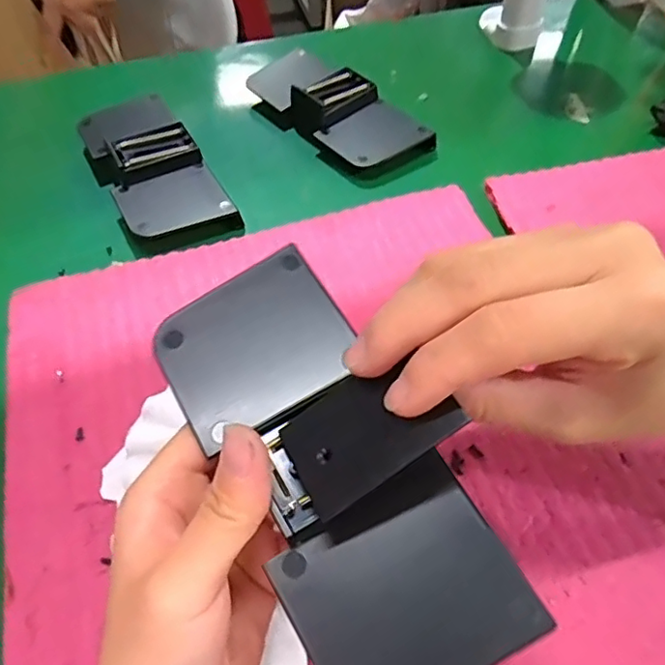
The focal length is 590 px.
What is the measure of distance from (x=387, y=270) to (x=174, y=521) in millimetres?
232

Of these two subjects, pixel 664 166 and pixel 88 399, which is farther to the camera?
pixel 664 166

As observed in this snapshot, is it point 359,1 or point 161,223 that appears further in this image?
point 359,1

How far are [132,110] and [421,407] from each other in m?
0.40

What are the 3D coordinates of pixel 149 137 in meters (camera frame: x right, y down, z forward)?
(-0.137, -0.146, 0.442)

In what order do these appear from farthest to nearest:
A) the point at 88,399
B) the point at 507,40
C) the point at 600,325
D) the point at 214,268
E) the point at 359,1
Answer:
1. the point at 359,1
2. the point at 507,40
3. the point at 214,268
4. the point at 88,399
5. the point at 600,325

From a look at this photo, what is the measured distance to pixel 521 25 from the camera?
0.54 m

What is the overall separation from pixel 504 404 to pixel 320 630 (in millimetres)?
92

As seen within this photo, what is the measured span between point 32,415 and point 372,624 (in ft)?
0.73

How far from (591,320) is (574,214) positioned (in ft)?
0.95

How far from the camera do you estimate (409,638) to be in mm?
187

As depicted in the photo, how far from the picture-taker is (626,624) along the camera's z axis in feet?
0.85

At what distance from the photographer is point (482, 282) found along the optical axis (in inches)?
6.66

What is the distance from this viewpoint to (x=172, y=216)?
403mm

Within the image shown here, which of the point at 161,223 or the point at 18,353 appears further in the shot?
the point at 161,223

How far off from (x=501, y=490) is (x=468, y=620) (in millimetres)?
118

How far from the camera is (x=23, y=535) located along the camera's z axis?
28.3cm

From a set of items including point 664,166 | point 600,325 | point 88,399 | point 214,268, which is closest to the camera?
point 600,325

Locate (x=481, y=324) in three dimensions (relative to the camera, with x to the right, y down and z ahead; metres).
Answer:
(0.041, -0.002, 0.164)

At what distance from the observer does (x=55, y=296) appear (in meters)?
0.37

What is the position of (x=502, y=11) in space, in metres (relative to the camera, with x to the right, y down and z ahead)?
(0.157, -0.298, 0.549)

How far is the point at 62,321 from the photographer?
1.183 feet

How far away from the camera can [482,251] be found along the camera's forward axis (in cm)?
17.6
